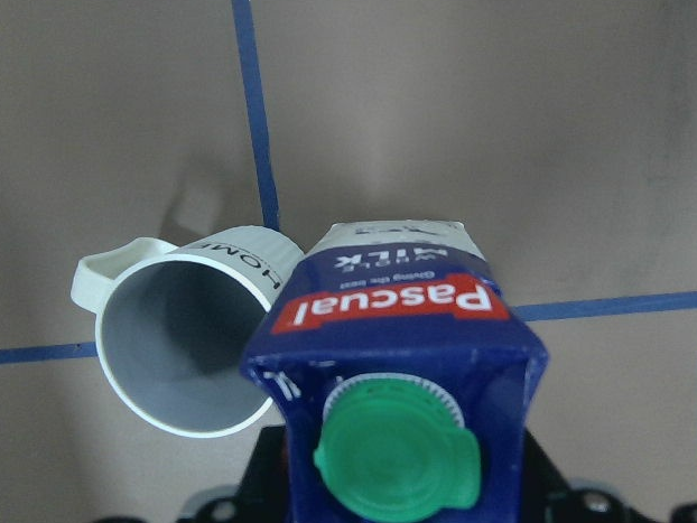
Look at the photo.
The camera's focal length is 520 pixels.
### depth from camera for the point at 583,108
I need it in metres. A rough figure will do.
Approximately 0.27 m.

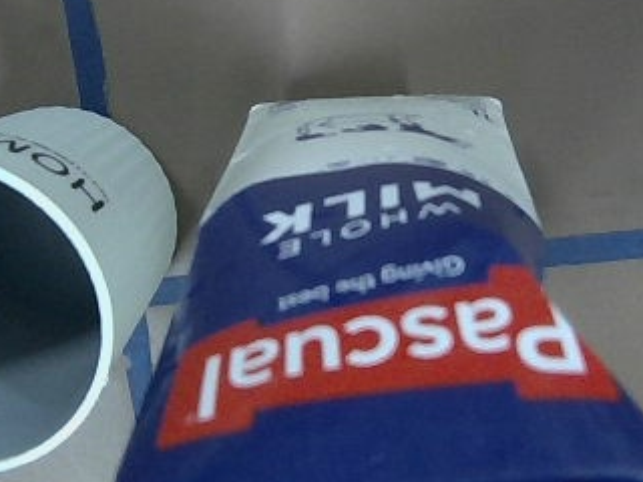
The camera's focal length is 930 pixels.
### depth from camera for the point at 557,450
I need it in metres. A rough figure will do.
Approximately 0.12 m.

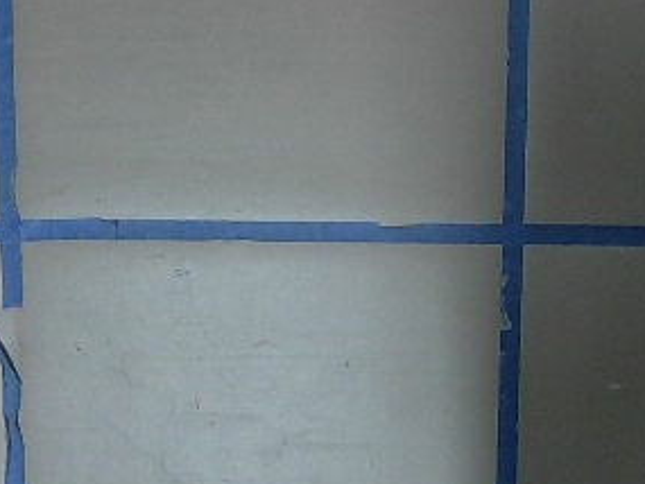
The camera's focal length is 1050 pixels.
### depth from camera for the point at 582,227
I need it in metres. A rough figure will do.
Approximately 0.50 m.

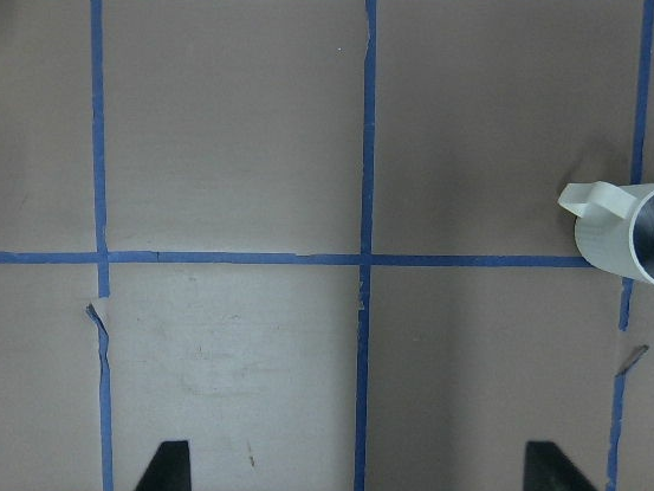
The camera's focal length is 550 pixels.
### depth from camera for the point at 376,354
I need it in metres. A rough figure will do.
Approximately 0.51 m.

